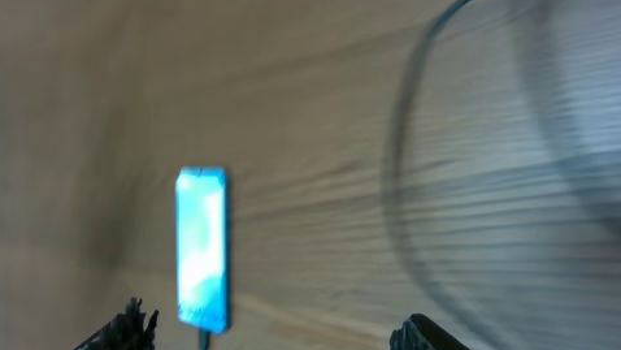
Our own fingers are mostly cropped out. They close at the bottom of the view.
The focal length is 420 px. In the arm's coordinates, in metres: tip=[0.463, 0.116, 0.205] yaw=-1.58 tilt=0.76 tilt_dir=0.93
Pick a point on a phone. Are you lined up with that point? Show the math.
Phone: pixel (200, 181)
Spot straight below the gripper: (493, 234)
Offset right in the image ~ -0.267 m
Offset up in the image ~ 0.029 m
Image right, in the arm's axes = (cos(yaw), sin(yaw)) = (cos(-1.58), sin(-1.58)) = (-0.009, -1.000)
Image up, in the arm's axes = (-sin(yaw), cos(yaw)) = (1.000, -0.009)
Move = offset right * image right + offset up * image up = -0.267 * (-0.009, -1.000) + 0.029 * (1.000, -0.009) = (0.031, 0.267) m
Goal = tip + move = (0.463, 0.116) + (0.031, 0.267) = (0.494, 0.383) m
Distance to move = sqrt(0.031**2 + 0.267**2) = 0.269 m
Lined up (within 0.02 m)? 0.269 >= 0.02, so no
